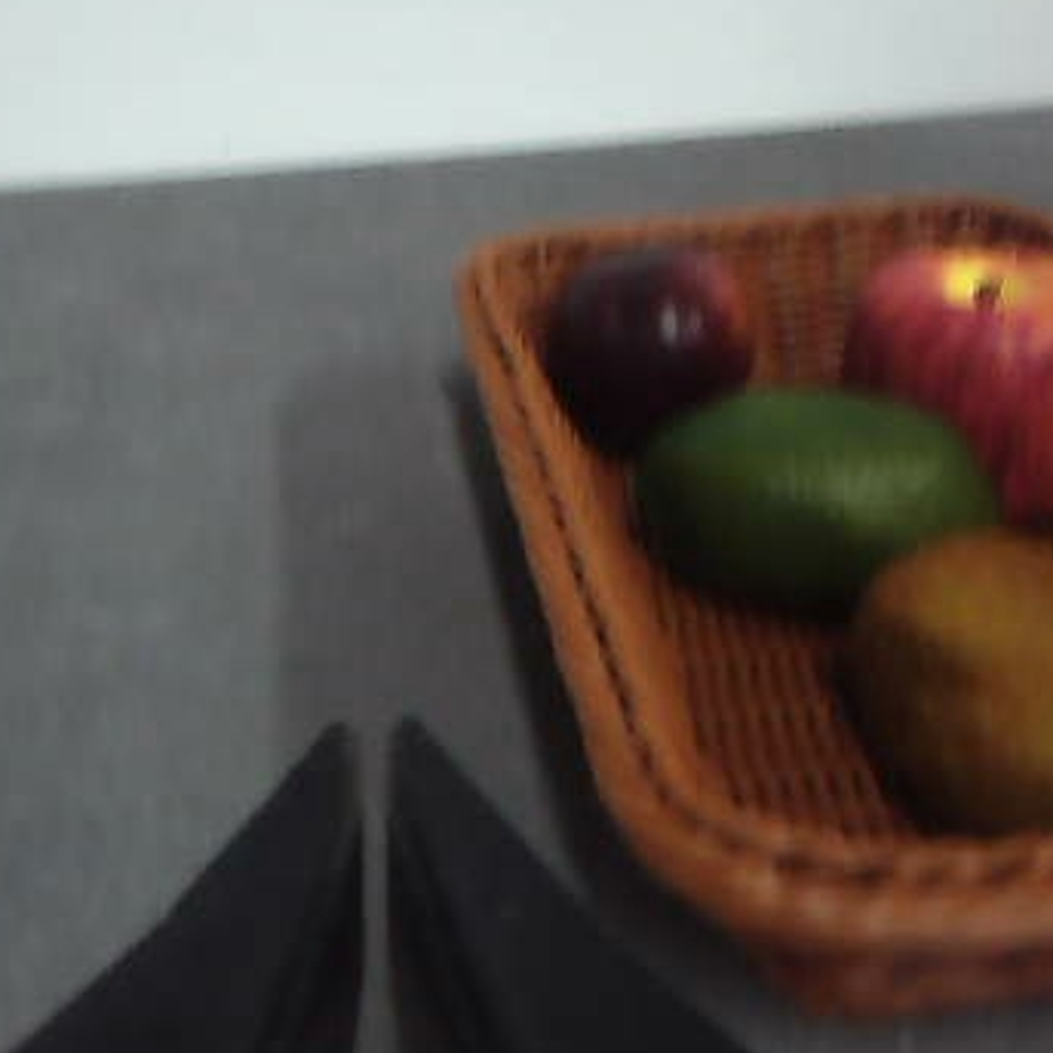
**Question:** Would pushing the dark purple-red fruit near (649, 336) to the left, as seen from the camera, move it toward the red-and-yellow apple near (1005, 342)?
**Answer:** no

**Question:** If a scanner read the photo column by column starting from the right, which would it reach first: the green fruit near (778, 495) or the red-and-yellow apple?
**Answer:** the red-and-yellow apple

